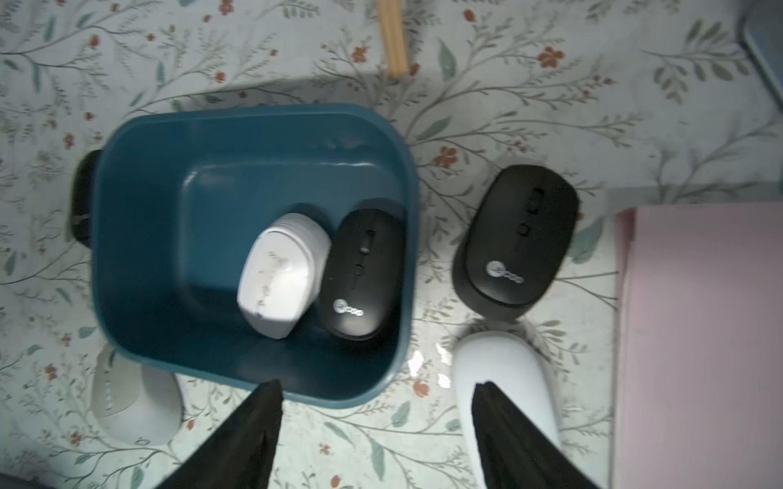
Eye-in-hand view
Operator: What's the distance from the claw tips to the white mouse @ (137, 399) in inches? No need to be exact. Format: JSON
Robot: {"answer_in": 11}
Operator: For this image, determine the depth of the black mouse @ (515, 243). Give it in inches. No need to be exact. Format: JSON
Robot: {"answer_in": 7}
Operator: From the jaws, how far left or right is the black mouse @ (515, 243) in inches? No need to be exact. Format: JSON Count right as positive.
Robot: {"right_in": 3}
